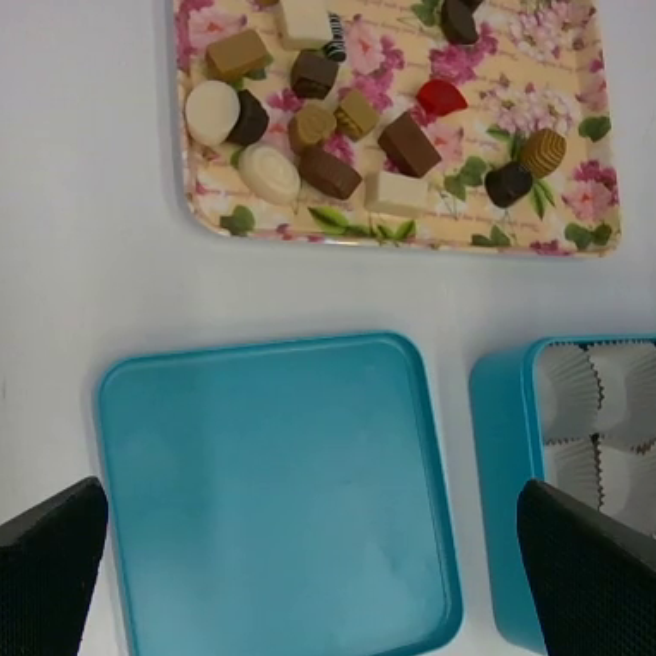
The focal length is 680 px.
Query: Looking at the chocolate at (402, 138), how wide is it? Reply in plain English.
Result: Best guess: 2.4 cm.
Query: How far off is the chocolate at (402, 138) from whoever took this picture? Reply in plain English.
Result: About 39.7 cm from the camera.
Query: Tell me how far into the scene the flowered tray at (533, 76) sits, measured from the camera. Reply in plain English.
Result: Around 45.8 cm.
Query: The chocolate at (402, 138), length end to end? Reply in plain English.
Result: 3.6 cm or so.
